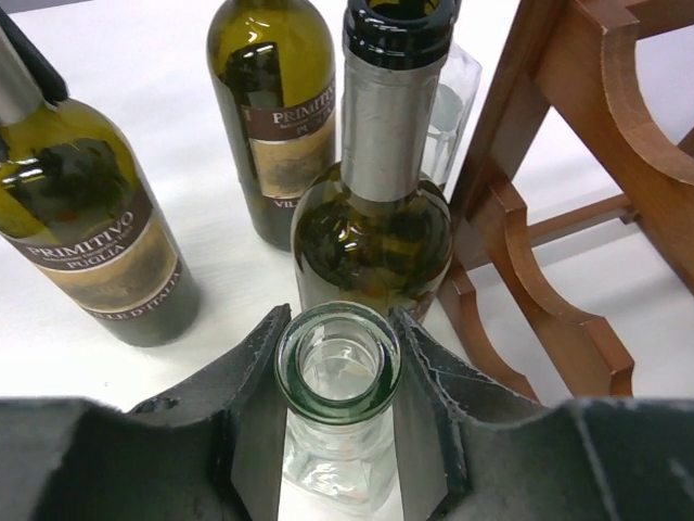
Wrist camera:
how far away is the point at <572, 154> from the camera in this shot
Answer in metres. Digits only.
0.474
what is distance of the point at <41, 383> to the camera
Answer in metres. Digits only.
0.356
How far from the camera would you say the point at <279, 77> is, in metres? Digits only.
0.253
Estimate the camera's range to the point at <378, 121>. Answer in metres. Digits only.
0.137
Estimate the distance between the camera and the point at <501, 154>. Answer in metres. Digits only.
0.248
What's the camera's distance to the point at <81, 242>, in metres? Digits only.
0.232
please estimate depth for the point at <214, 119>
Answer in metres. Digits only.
0.490
